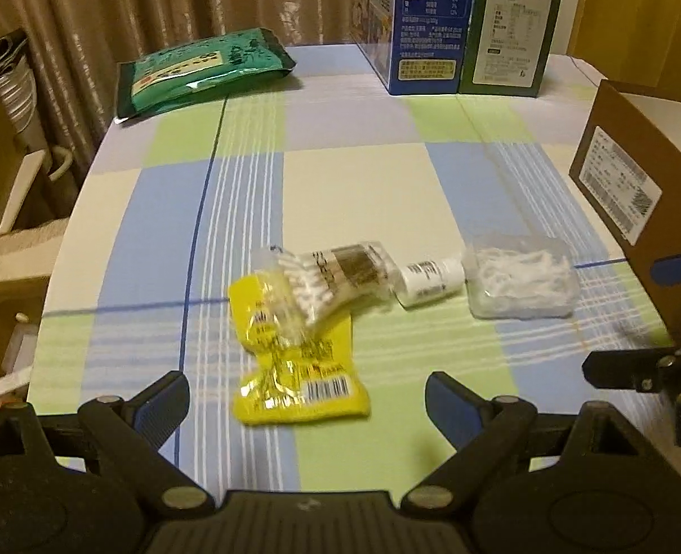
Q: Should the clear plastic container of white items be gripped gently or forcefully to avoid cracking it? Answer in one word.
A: Gently
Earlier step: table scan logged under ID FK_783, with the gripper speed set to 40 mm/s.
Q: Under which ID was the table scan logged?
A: The table scan was logged under ID FK_783.
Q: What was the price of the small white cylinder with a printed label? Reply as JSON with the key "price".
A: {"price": "can't tell from the photo"}
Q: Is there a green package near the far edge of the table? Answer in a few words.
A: Yes, there is.
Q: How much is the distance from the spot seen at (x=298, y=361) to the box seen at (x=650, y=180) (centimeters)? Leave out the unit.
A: 31.7
